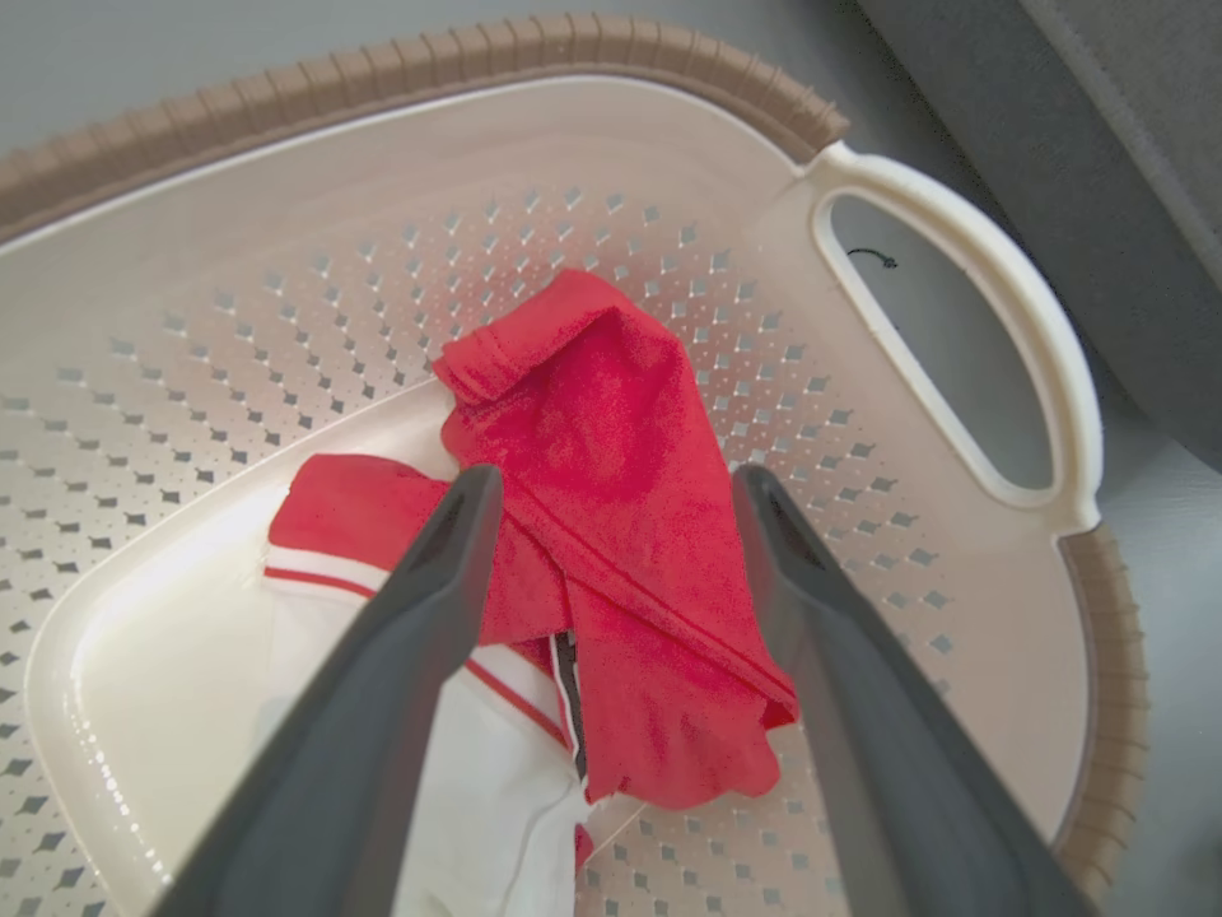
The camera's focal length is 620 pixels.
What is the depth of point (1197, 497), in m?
0.371
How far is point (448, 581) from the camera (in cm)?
8.1
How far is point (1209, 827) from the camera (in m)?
0.324
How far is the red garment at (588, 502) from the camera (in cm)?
18.6
